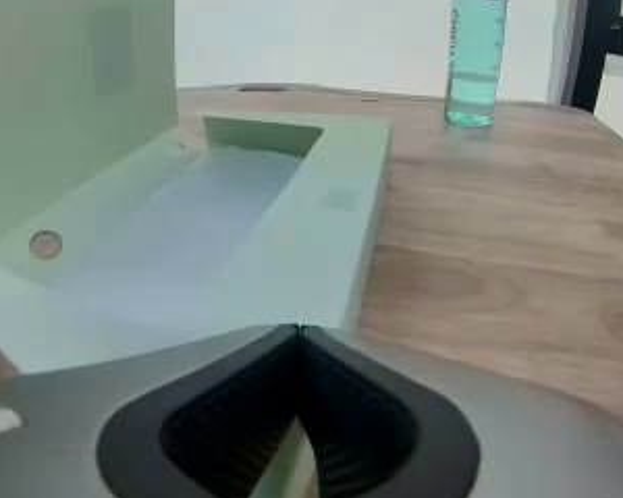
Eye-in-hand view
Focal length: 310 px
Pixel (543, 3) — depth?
It's 0.538 m away.
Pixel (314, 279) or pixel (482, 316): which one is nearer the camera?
Pixel (314, 279) is closer.
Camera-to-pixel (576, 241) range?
About 0.226 m.
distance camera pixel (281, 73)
Roughly 0.925 m from the viewpoint.
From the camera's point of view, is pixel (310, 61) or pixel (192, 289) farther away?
Probably pixel (310, 61).
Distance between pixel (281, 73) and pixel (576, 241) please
Around 0.968 m.
